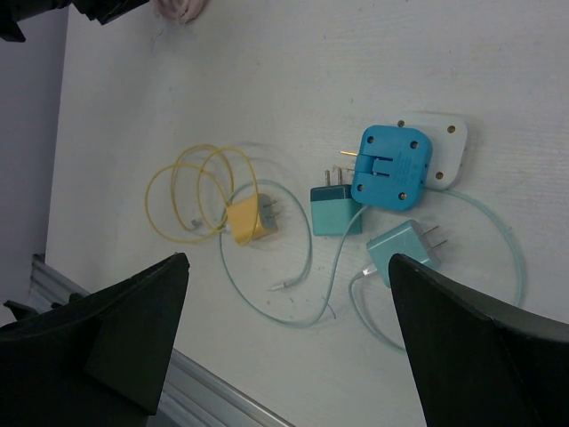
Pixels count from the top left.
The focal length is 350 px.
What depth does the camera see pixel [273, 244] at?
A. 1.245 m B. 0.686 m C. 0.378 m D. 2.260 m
C. 0.378 m
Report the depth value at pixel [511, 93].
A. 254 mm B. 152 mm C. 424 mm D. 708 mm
A. 254 mm
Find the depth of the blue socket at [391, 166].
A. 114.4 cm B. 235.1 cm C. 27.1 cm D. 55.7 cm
C. 27.1 cm
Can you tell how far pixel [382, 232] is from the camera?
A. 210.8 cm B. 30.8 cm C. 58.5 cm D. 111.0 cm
B. 30.8 cm
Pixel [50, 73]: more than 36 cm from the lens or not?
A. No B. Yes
B. Yes
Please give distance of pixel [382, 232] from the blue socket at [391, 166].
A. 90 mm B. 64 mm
B. 64 mm
